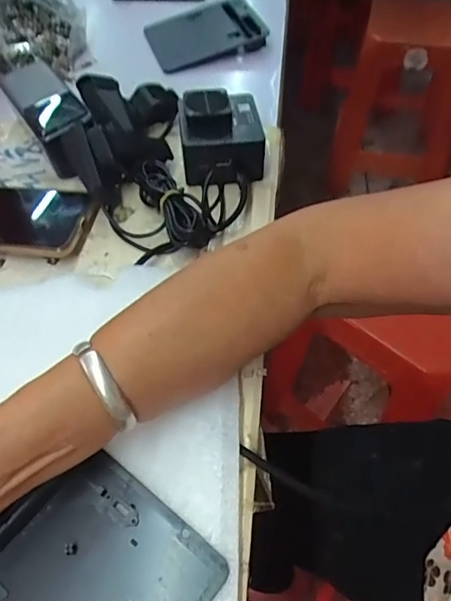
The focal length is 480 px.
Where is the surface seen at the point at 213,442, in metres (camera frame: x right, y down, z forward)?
(-0.007, 0.085, 0.289)

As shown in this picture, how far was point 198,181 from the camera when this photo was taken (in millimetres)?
431

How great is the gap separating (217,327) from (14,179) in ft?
0.982

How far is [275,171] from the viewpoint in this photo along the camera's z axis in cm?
45.1

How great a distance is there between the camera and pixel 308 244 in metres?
0.274

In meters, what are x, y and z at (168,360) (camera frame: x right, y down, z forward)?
(-0.031, 0.032, 0.259)

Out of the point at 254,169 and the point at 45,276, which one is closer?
the point at 45,276

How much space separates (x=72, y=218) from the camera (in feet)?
1.328

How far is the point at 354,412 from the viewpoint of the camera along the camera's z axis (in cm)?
113.1

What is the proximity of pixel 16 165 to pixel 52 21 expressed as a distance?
0.221 meters

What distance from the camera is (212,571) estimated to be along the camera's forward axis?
0.250m

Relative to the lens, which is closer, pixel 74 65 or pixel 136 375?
pixel 136 375

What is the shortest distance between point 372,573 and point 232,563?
0.292 metres

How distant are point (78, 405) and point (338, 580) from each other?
38.5 cm

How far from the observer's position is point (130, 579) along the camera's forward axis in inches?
9.87

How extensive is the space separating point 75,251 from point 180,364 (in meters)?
0.182

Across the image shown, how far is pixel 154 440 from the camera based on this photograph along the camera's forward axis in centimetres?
29.1

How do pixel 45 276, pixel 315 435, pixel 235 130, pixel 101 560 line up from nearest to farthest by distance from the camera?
pixel 101 560 < pixel 45 276 < pixel 235 130 < pixel 315 435

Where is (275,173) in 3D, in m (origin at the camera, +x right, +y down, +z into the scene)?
(0.047, -0.119, 0.449)

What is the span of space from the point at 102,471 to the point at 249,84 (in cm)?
46.4

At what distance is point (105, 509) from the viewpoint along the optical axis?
0.269 metres

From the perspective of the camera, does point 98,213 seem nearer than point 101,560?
No

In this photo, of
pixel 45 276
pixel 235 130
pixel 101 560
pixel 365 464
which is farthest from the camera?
pixel 365 464
